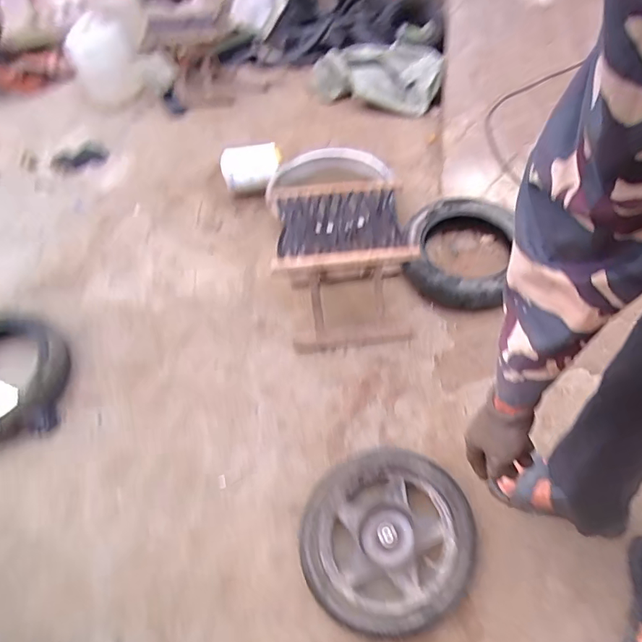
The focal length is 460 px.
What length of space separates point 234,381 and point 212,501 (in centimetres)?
28.4

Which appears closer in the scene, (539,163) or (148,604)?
(539,163)

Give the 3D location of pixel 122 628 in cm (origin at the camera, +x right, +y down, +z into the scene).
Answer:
(-37.8, 60.0, 92.1)

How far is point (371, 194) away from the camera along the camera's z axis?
1.053 m

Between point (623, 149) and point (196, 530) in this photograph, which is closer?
point (623, 149)

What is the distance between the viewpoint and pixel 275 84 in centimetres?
202.2

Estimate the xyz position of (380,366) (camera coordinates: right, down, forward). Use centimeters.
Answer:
(15.3, 11.4, 112.7)

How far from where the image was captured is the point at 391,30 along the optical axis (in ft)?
7.166

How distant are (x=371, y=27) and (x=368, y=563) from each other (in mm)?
2188

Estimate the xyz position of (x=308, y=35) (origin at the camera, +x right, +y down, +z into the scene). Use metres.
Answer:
(-0.038, -1.302, 2.235)

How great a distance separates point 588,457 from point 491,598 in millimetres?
396

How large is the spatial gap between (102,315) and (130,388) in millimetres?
206

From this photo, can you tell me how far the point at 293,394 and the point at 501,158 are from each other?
1.032 m

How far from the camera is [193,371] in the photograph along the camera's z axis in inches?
46.76

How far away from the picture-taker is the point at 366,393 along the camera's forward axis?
1102 millimetres

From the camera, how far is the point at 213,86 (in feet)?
6.702

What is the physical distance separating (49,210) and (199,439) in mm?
1084

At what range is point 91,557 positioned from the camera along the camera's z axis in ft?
3.234

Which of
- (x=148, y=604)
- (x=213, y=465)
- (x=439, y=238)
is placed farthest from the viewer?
(x=439, y=238)

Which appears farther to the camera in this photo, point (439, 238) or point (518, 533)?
point (439, 238)

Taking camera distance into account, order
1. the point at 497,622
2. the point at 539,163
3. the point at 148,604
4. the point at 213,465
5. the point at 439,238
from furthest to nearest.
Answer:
the point at 439,238 → the point at 213,465 → the point at 148,604 → the point at 497,622 → the point at 539,163

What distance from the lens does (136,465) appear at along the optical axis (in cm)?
109.3

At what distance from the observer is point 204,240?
1.438 m
